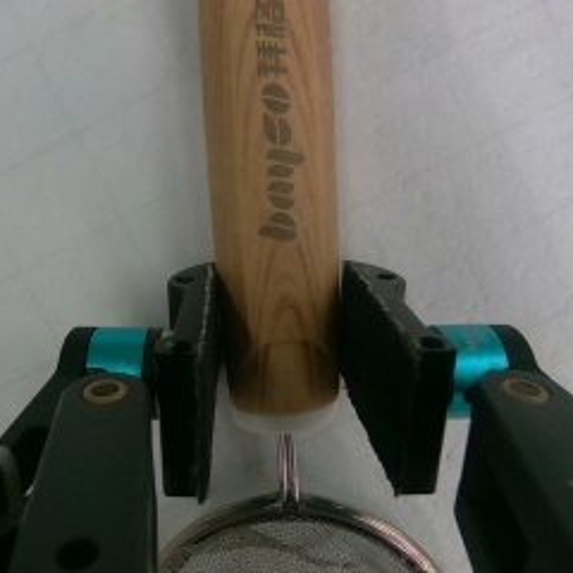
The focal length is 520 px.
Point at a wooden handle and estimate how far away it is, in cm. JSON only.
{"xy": [266, 46], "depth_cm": 8.0}
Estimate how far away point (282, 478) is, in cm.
9.4
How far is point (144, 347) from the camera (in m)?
0.072
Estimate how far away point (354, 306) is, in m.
0.084
